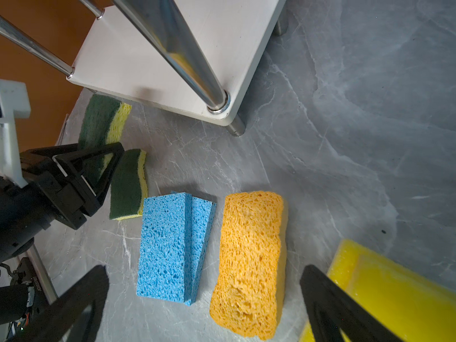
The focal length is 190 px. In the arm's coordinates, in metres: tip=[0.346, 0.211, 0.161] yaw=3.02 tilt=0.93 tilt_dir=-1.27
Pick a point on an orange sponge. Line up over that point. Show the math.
Orange sponge: at (250, 261)
Spot straight below the gripper: (252, 260)
Offset right in the image ≈ -0.001 m
Offset up in the image ≈ 0.000 m
Image right, in the arm's axes = (cos(yaw), sin(yaw)) = (cos(3.02), sin(3.02)) = (-0.993, 0.121)
Image up, in the arm's axes = (-sin(yaw), cos(yaw)) = (-0.121, -0.993)
Move = offset right × image right + offset up × image up = -0.001 × (-0.993, 0.121) + 0.000 × (-0.121, -0.993) = (0.001, 0.000) m
Goal = tip + move = (0.346, 0.211) + (0.001, 0.000) = (0.347, 0.211) m
Distance to move = √(0.001² + 0.000²) = 0.001 m
Lined up to begin with (within 0.02 m)? 0.001 < 0.02, so yes
